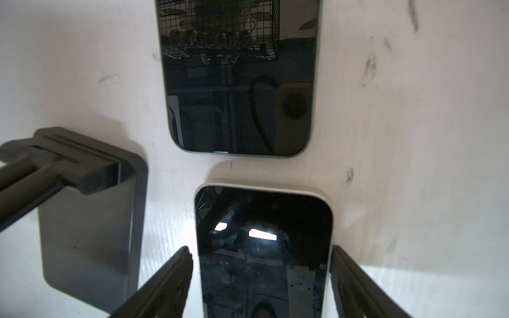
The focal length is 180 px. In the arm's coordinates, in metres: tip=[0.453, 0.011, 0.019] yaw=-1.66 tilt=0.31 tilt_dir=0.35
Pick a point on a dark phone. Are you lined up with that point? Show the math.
Dark phone: at (239, 82)
Where the gripper would land: (259, 257)
Error right in the image ~ -0.009 m
Error up in the image ~ 0.082 m
Image right, in the arm's axes = (cos(yaw), sin(yaw)) = (cos(-1.66), sin(-1.66)) = (-0.089, -0.996)
Image up, in the arm's axes = (-sin(yaw), cos(yaw)) = (0.996, -0.089)
Move = error right * image right + error up * image up = -0.009 * (-0.089, -0.996) + 0.082 * (0.996, -0.089) = (0.082, 0.002) m
New position = tip + move = (0.453, 0.011) + (0.082, 0.002) = (0.535, 0.013) m
Length of the move = sqrt(0.082**2 + 0.002**2) = 0.082 m
Lined up (within 0.02 m)? 0.082 >= 0.02, so no
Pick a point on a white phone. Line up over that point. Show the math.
White phone: at (262, 209)
Where the gripper would land: (259, 257)
Error right in the image ~ 0.002 m
Error up in the image ~ 0.026 m
Image right, in the arm's axes = (cos(yaw), sin(yaw)) = (cos(-1.66), sin(-1.66)) = (-0.089, -0.996)
Image up, in the arm's axes = (-sin(yaw), cos(yaw)) = (0.996, -0.089)
Move = error right * image right + error up * image up = 0.002 * (-0.089, -0.996) + 0.026 * (0.996, -0.089) = (0.026, -0.004) m
New position = tip + move = (0.453, 0.011) + (0.026, -0.004) = (0.479, 0.007) m
Length of the move = sqrt(0.026**2 + (-0.004)**2) = 0.026 m
Lined up to begin with (within 0.02 m)? 0.026 >= 0.02, so no
